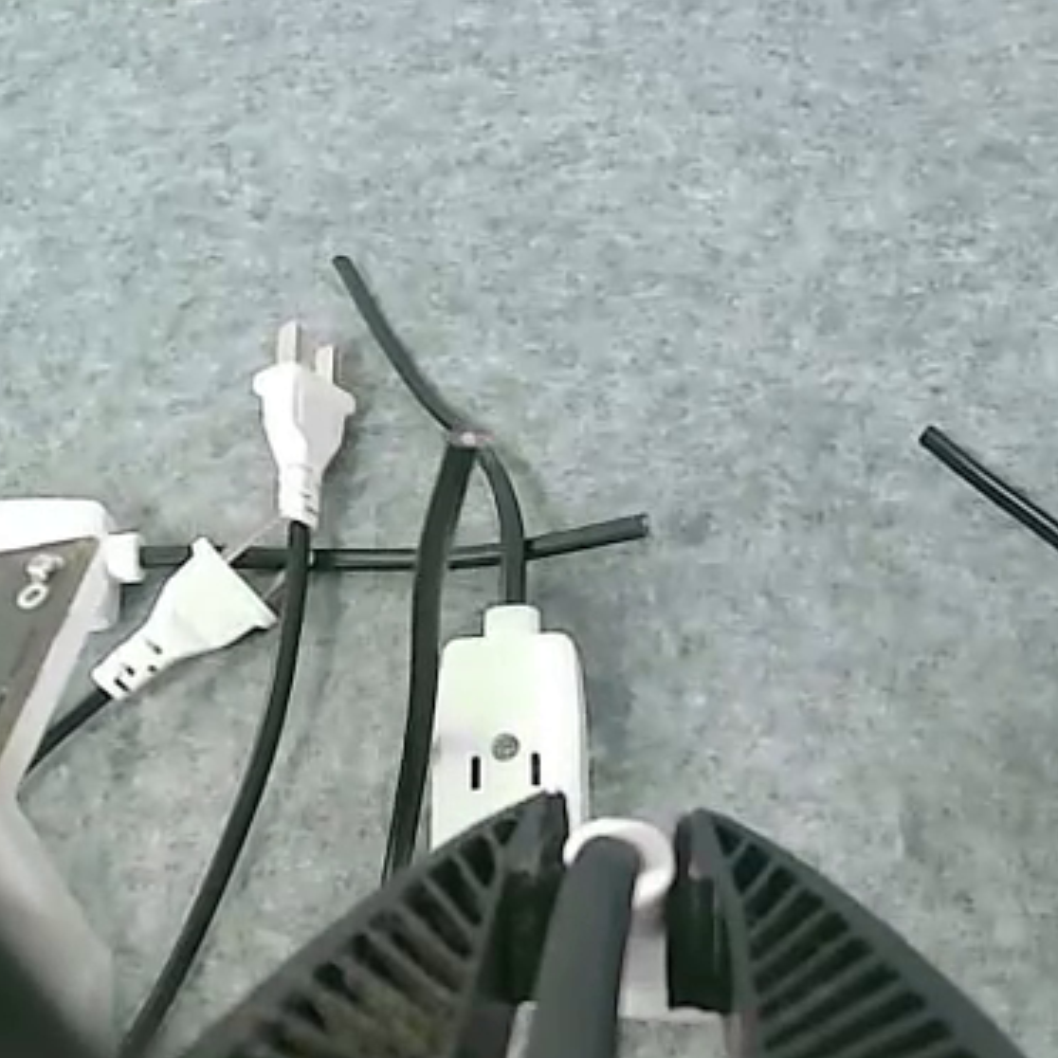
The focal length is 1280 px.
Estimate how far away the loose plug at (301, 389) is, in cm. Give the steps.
True size ≈ 4.0 cm
Endpoints: (288, 322), (321, 484)
Apparent size = √((321 − 288)² + (484 − 322)²) = 165 px
Depth = focal length × true size / apparent size = 1280 × 4.0 / 165 = 31.0 cm
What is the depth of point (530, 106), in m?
0.362
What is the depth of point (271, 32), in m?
0.391
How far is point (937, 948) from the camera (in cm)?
24.9
